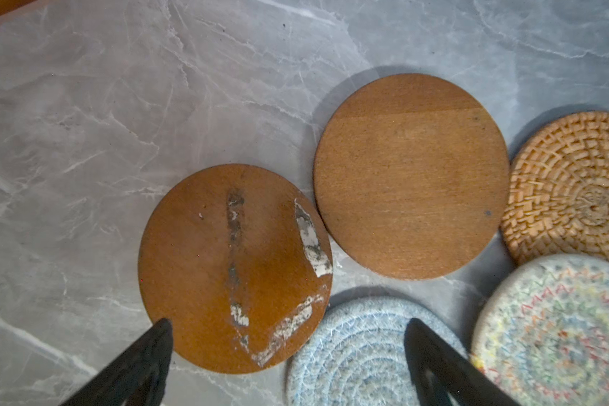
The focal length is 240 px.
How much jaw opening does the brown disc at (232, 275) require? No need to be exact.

0.11 m.

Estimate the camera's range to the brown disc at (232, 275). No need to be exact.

0.14 m.

